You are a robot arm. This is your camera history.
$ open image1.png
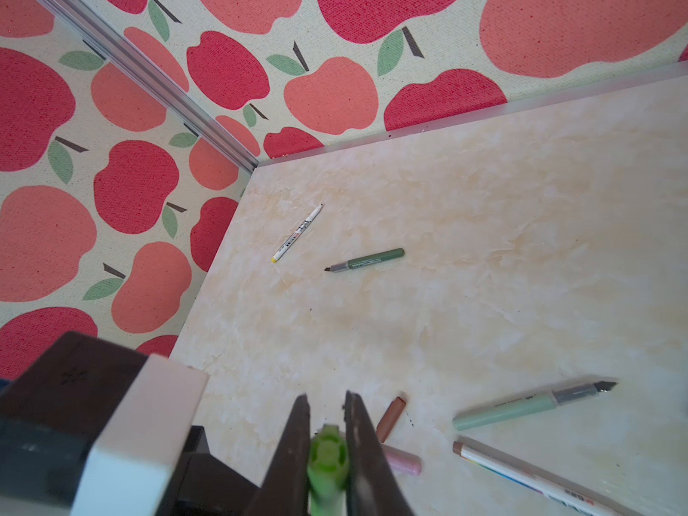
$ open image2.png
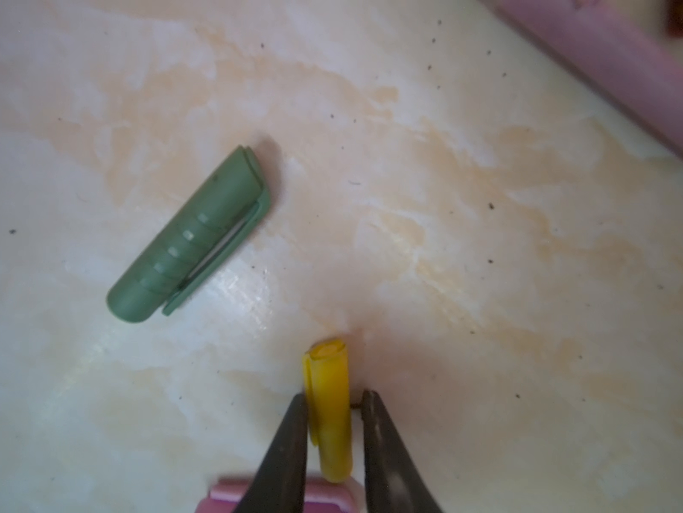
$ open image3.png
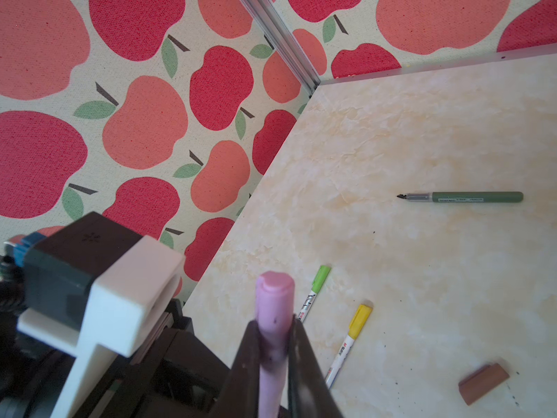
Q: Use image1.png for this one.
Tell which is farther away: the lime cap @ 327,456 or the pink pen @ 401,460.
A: That's the pink pen.
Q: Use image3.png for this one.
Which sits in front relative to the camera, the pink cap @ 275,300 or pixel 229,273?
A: The pink cap @ 275,300 is nearer.
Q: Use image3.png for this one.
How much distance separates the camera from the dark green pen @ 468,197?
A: The depth is 10.9 in.
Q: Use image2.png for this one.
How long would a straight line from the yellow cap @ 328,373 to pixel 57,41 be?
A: That's roughly 4.6 in.
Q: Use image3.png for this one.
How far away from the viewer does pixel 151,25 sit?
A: I'd say 17.4 in.
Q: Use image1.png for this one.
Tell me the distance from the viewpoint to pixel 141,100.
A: The depth is 22.2 in.
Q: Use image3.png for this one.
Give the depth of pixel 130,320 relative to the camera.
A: Close to 3.2 in.
